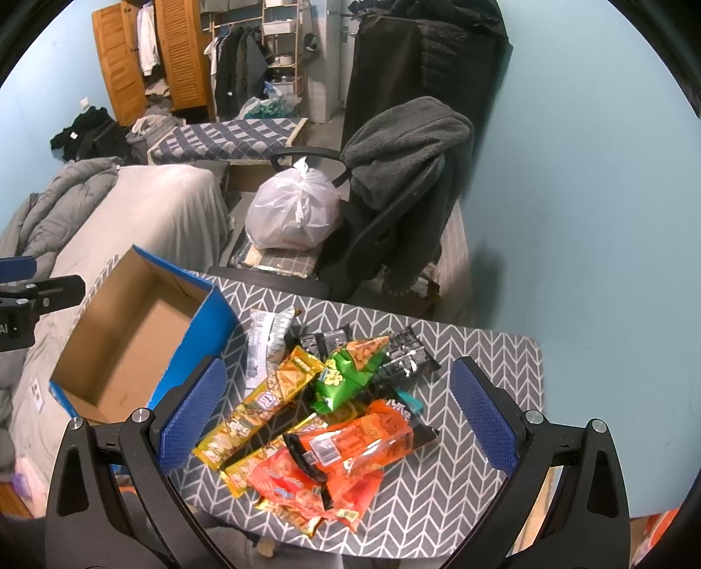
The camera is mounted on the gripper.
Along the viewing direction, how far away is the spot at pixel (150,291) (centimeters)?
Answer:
44.2cm
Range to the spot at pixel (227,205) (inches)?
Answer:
61.0in
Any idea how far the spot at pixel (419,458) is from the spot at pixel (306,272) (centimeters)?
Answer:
52.4cm
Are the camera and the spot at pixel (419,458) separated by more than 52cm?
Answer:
No
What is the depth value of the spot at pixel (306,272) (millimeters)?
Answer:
710mm
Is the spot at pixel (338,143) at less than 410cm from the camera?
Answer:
Yes
